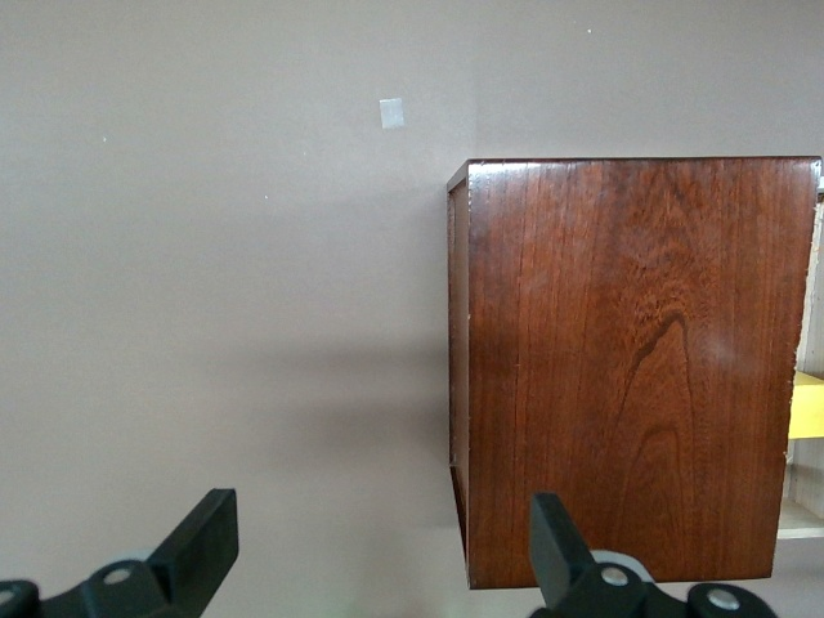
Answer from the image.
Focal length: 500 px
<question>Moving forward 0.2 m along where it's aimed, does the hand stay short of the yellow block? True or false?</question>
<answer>true</answer>
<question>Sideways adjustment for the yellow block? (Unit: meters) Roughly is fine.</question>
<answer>From here, 0.35 m right.</answer>
